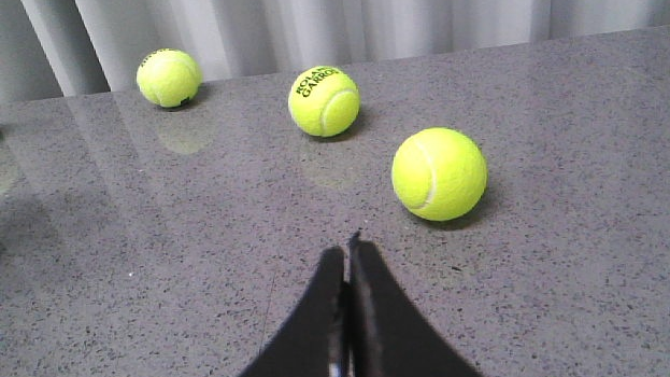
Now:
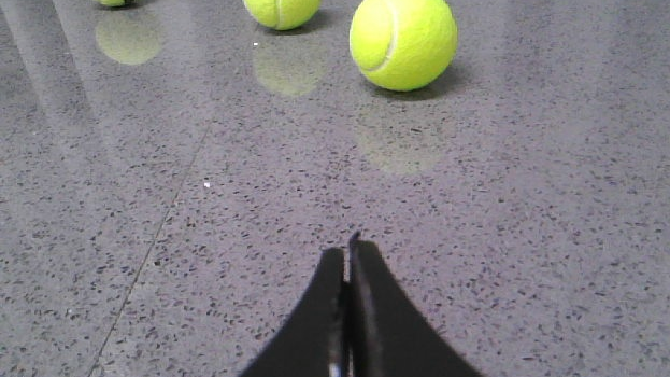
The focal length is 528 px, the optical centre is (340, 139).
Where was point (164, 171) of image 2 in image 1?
[246, 321]
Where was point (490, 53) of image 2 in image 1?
[518, 166]
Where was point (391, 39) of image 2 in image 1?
[430, 188]
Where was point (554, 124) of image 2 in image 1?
[578, 261]
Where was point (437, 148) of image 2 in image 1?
[476, 291]
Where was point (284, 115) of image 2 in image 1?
hidden
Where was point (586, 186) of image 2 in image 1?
[606, 339]
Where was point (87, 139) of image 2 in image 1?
[176, 281]
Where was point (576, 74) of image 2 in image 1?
[597, 195]
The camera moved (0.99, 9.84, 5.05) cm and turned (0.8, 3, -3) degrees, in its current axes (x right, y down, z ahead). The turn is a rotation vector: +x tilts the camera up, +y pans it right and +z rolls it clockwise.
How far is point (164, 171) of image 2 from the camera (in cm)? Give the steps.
Match in image 1: (246, 321)
Lens distortion: small
Corrected for the turn = (246, 321) rotated by (-0.8, -3, 3) degrees = (207, 325)
Disparity in y = 325 − 171 = 154 px
Pixels from centre = 325 − 139 = 186 px
Depth = (focal length × move down − pixels from centre × move ahead) ÷ disparity = (528 × 9.84 − 186 × 5.05) ÷ 154 = (5195.52 − 939.3) ÷ 154 = 4256.22 ÷ 154 = 27.6 cm
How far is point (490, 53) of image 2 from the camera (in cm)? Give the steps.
Match in image 1: (518, 166)
Lens distortion: small
Corrected for the turn = (518, 166) rotated by (-0.8, -3, 3) degrees = (486, 181)
Disparity in y = 181 − 53 = 128 px
Pixels from centre = 181 − 139 = 42 px
Depth = (focal length × move down − pixels from centre × move ahead) ÷ disparity = (528 × 9.84 − 42 × 5.05) ÷ 128 = (5195.52 − 212.1) ÷ 128 = 4983.42 ÷ 128 = 38.9 cm
